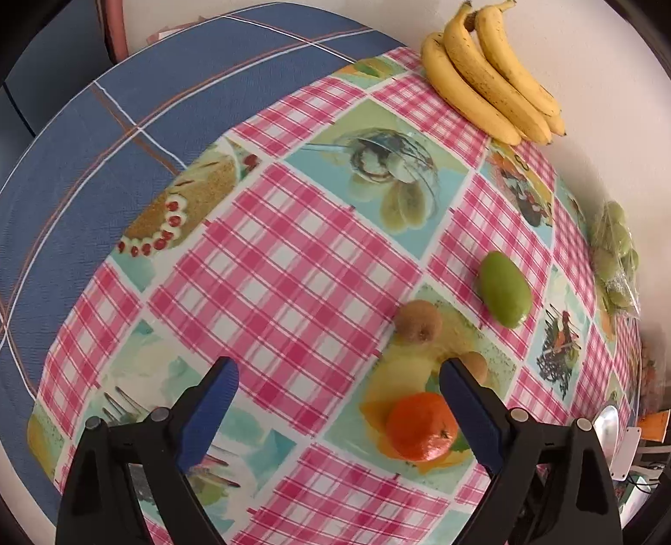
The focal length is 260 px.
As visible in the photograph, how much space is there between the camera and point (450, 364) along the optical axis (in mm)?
99

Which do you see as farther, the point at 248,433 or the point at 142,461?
the point at 248,433

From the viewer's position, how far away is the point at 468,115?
234 mm

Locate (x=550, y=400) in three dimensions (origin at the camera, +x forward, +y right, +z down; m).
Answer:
(0.167, 0.207, 0.119)

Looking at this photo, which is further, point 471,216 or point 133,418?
point 471,216

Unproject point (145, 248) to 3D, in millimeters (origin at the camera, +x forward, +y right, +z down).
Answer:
(133, -118, -17)

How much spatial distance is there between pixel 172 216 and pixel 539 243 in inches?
12.62

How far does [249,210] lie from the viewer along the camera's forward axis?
154 millimetres

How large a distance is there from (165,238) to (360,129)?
16.7 centimetres

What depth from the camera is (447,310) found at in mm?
164

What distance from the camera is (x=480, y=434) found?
6.6 cm

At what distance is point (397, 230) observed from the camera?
172 mm

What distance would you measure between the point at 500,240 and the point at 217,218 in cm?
22.1

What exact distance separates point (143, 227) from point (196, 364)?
0.094 meters

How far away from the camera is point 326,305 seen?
148 mm

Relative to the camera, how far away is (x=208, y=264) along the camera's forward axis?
14.0cm

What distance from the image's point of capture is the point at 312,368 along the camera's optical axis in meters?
0.136

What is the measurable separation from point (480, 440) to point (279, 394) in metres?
0.101

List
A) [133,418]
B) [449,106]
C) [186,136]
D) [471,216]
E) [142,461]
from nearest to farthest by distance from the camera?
[142,461], [133,418], [186,136], [471,216], [449,106]

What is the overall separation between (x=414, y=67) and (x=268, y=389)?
38.8 cm

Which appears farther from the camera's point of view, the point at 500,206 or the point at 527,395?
the point at 500,206

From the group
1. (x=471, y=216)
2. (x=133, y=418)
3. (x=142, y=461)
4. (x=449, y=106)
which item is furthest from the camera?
(x=449, y=106)

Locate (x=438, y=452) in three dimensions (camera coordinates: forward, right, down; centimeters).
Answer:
(10.8, 5.5, 9.5)
